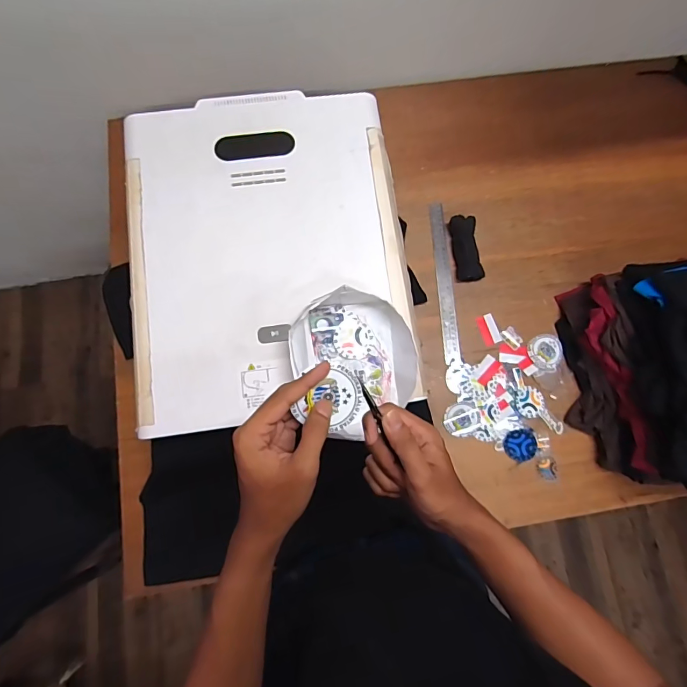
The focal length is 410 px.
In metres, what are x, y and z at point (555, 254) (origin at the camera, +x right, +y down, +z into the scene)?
(0.417, -0.175, 0.815)

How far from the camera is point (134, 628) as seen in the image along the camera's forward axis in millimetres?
1326

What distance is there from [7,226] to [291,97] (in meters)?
1.419

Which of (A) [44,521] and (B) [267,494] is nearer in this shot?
(B) [267,494]

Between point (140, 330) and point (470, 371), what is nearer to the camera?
point (140, 330)

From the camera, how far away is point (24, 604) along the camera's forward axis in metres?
0.974

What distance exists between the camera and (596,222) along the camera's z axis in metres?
0.825

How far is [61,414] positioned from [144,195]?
1.253 metres

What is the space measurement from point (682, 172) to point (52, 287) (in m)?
1.962

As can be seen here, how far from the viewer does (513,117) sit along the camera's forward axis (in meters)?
0.861

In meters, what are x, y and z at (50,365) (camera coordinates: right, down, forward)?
(-1.102, 0.084, 1.557)

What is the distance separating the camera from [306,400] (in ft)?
1.214

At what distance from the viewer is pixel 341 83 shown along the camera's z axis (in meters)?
1.154

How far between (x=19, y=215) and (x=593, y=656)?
198.1cm

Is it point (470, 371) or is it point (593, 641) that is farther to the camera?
point (470, 371)

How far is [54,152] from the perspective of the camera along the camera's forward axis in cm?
156.7

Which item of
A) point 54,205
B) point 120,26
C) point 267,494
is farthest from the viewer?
point 54,205

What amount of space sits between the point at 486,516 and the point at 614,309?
48.3 centimetres

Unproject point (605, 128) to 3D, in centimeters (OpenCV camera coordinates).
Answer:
(54.1, -44.5, 85.6)

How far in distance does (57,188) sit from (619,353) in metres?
1.920

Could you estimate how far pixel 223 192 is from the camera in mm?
630

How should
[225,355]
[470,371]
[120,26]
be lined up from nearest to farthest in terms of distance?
[225,355] < [470,371] < [120,26]

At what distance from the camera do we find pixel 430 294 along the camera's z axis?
2.558 ft
